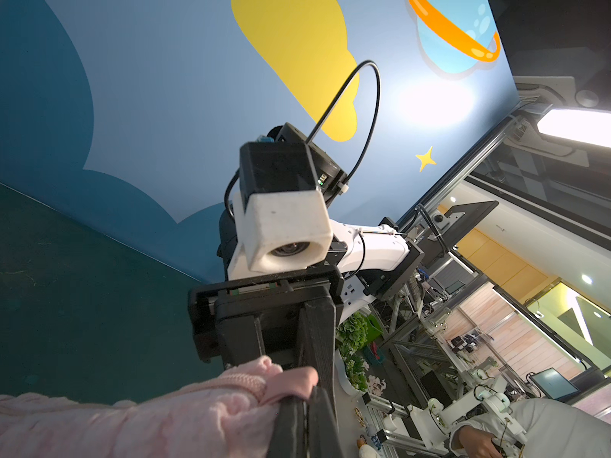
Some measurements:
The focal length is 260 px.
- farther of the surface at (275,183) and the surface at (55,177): the surface at (55,177)
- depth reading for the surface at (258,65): 55 centimetres
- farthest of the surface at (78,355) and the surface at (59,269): the surface at (59,269)
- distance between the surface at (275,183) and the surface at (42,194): 70 centimetres
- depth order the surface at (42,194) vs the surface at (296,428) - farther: the surface at (42,194)
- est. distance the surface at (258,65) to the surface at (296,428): 62 centimetres
